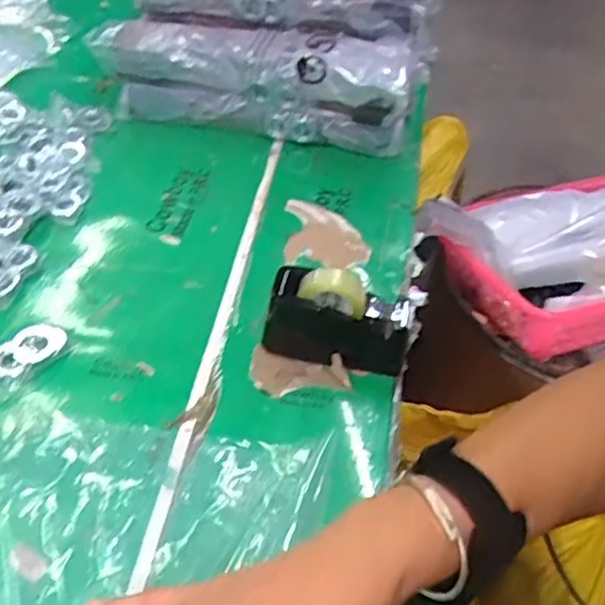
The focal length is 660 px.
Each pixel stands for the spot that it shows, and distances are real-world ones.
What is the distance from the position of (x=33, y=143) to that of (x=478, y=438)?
540 millimetres

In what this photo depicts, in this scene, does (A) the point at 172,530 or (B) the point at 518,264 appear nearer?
(A) the point at 172,530

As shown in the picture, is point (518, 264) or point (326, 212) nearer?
point (326, 212)

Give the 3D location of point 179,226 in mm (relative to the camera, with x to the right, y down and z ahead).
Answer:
(-116, -72, 623)

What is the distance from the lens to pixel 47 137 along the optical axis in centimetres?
67.3

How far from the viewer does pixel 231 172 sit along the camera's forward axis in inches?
26.70

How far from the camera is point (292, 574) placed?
0.32m

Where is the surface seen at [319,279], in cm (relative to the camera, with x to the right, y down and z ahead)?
(1.3, -1.7, 50.2)

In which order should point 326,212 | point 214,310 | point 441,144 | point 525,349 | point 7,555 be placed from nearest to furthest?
point 7,555
point 214,310
point 326,212
point 525,349
point 441,144

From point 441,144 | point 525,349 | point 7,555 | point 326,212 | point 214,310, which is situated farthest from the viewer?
point 441,144

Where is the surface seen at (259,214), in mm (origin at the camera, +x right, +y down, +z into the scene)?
(-42, -85, 638)

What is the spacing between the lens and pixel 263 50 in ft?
2.17

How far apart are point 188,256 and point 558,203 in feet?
1.64

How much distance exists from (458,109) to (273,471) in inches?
67.16

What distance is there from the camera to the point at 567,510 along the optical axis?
0.35 m

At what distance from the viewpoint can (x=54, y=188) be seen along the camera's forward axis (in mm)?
623

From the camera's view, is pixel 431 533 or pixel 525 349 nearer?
pixel 431 533

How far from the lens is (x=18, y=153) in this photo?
655mm

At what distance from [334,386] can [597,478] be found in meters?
0.22

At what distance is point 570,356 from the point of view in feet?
2.59

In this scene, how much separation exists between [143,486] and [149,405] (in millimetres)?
68

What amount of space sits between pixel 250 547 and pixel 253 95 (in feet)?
1.49

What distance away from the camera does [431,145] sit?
1.14 metres
